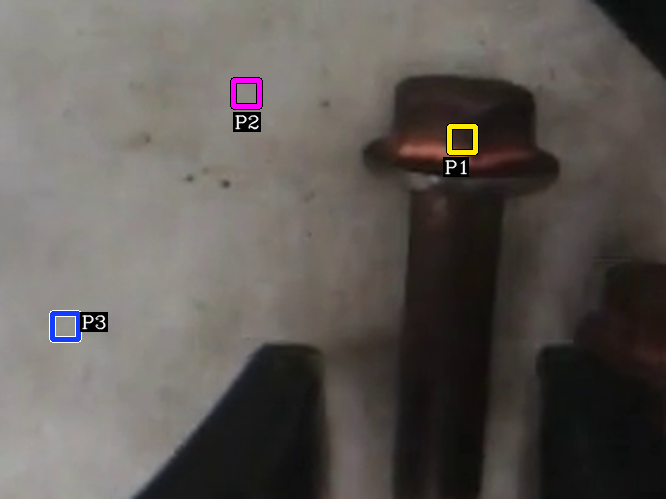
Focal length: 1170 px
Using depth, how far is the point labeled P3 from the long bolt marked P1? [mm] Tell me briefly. Somewhere around 49 mm.
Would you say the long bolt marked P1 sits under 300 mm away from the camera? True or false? True.
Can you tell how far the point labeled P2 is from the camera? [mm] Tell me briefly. That's 127 mm.
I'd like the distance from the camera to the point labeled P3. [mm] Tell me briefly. Estimated at 132 mm.
